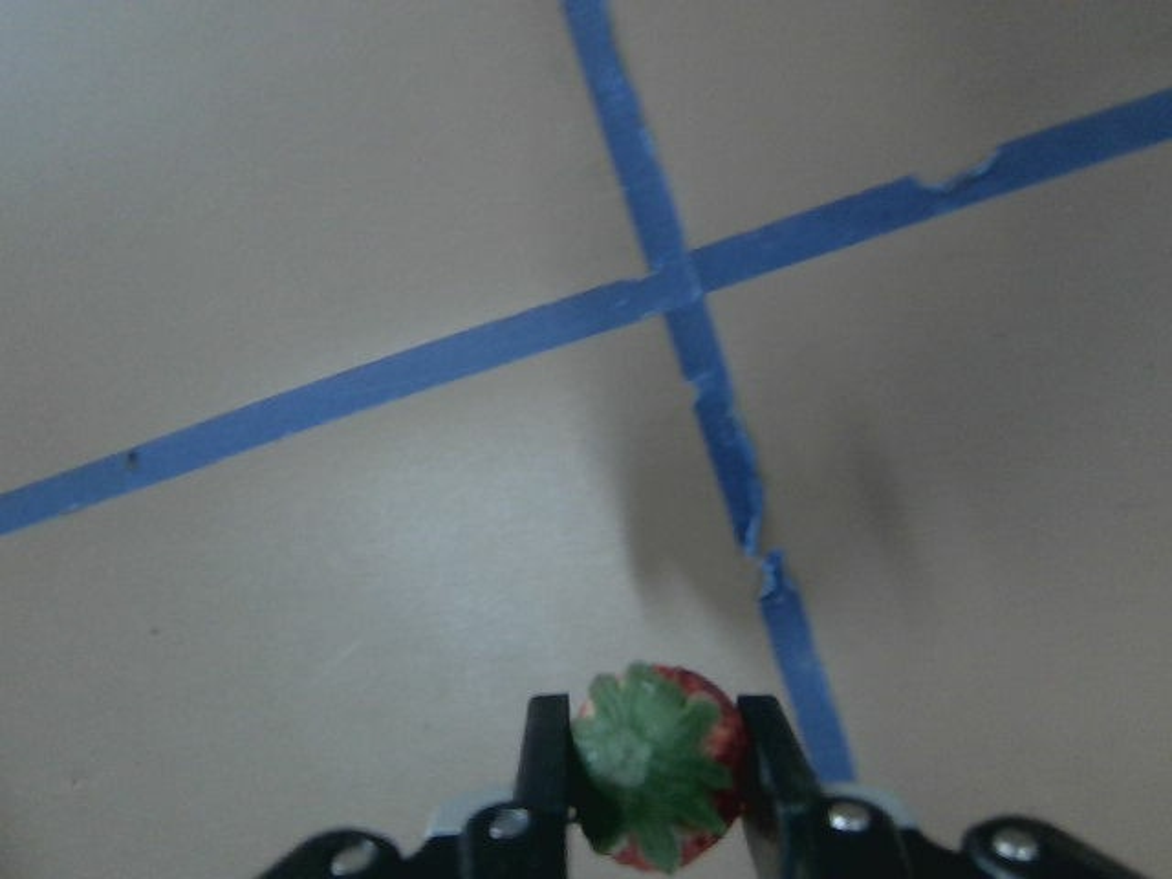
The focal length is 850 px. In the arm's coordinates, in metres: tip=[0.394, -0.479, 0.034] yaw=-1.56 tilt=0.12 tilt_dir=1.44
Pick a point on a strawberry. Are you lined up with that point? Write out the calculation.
Strawberry: pixel (661, 742)
Going straight down, the gripper lands at: (653, 748)
Gap right in the picture ≈ 0.002 m
Gap up in the picture ≈ 0.013 m
Picture right, in the arm's axes = (cos(yaw), sin(yaw)) = (cos(-1.56), sin(-1.56)) = (0.011, -1.000)
Picture up, in the arm's axes = (-sin(yaw), cos(yaw)) = (1.000, 0.011)
Move = gap right · picture right + gap up · picture up = 0.002 · (0.011, -1.000) + 0.013 · (1.000, 0.011) = (0.013, -0.002) m
Goal = tip + move = (0.394, -0.479) + (0.013, -0.002) = (0.407, -0.481) m
Distance to move = √(0.013² + (-0.002)²) = 0.013 m
Lined up (within 0.02 m)? 0.013 < 0.02, so yes
